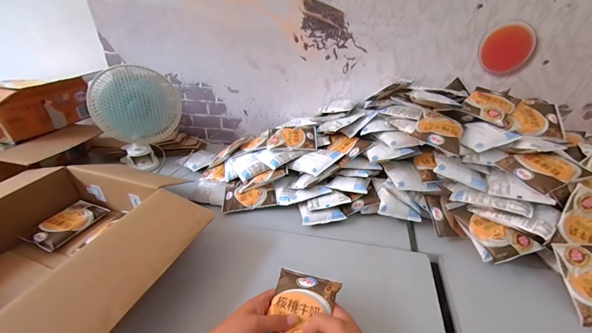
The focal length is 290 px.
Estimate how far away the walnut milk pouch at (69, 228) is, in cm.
63.2
